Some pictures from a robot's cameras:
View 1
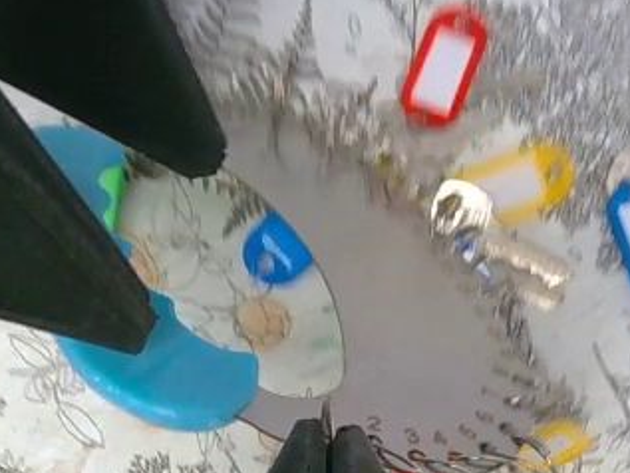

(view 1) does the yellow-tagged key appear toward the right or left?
Right
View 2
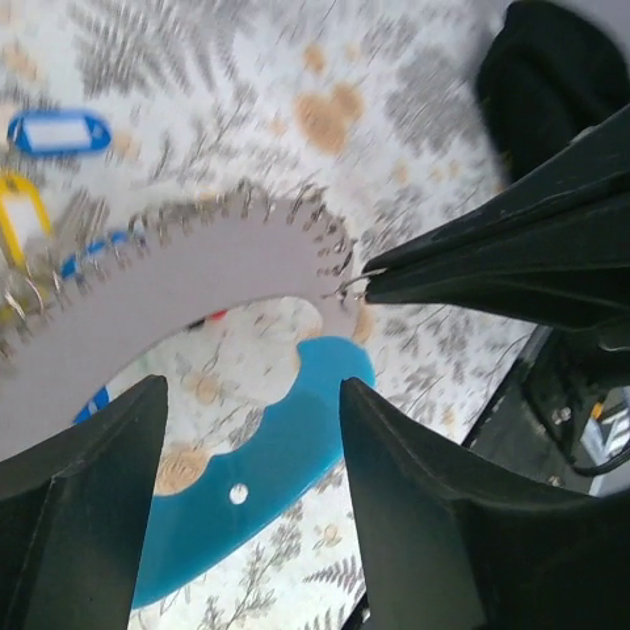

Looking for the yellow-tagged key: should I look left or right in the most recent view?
Left
